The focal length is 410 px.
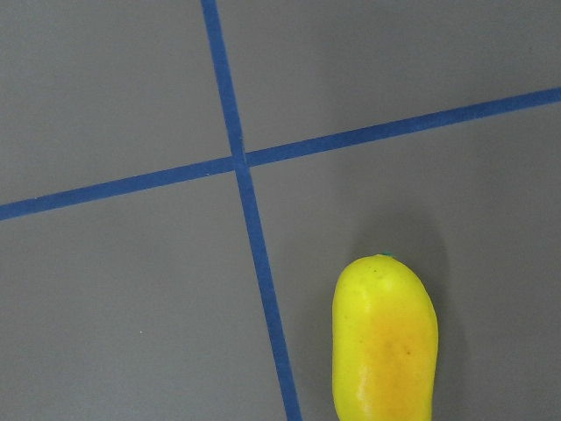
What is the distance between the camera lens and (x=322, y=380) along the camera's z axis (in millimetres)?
273

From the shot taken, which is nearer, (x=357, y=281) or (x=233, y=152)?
(x=357, y=281)

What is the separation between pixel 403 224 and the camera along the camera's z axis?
0.269 m

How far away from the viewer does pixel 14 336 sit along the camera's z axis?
0.270 m

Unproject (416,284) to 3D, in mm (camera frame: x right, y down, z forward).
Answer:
(76, 40, 229)

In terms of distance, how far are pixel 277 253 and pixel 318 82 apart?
4.53 inches

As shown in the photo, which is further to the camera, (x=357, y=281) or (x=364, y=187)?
(x=364, y=187)

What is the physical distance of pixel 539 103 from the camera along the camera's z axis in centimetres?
26.6

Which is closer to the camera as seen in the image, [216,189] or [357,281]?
[357,281]

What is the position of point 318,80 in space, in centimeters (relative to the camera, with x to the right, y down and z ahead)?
(2.5, -8.6, 26.6)

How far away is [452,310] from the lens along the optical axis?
0.271 meters

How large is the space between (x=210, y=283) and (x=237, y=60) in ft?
0.484

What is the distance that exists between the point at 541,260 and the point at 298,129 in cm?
18.3

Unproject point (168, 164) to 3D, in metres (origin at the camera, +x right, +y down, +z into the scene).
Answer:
(-0.073, -0.032, 0.267)

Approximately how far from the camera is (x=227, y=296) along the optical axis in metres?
0.270

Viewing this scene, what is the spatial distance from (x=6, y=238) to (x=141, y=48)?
15.3cm

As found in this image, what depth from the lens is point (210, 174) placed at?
0.877 ft

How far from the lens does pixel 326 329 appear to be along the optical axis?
0.891 ft

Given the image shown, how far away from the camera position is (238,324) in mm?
271

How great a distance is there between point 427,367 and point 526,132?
0.166 m

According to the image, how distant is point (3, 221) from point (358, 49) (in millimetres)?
259
